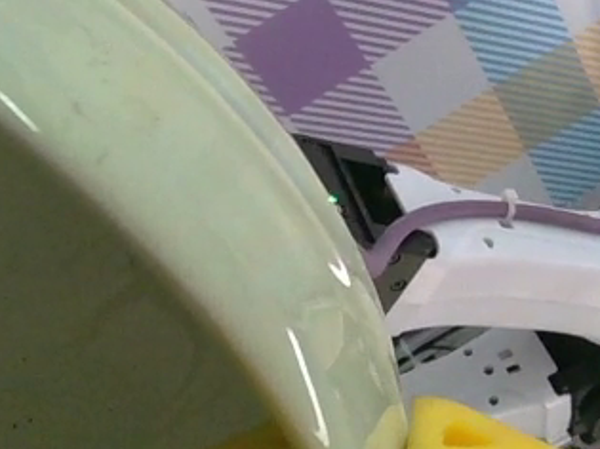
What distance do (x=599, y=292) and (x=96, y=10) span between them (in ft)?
1.11

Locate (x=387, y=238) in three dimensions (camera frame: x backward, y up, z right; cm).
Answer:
(-28.3, -0.5, 3.4)

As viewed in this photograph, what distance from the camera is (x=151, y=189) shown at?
0.06 metres

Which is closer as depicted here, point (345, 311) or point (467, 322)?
point (345, 311)

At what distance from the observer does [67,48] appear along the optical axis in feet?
0.20

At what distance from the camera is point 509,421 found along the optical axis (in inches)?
16.65

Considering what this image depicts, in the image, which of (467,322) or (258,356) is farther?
(467,322)

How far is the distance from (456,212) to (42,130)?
0.912 feet

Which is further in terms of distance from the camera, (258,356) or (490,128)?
(490,128)

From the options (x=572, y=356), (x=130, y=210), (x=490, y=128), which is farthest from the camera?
(x=490, y=128)

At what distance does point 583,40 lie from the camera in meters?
0.68

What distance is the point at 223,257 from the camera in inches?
2.45

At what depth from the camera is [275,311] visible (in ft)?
0.21

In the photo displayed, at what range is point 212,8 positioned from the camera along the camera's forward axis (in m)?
0.62

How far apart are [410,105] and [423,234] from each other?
1.367ft

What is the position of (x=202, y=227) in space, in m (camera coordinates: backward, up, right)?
(-0.062, 0.000, -0.008)

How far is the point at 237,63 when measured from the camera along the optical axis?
0.65m

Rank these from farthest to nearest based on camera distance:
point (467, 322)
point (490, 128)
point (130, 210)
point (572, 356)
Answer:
point (490, 128) > point (572, 356) > point (467, 322) > point (130, 210)

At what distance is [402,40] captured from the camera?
0.66 meters

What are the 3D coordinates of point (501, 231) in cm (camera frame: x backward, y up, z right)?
(-33.0, -0.3, 9.1)

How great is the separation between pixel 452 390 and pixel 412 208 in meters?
0.17

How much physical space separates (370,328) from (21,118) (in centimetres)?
4.1
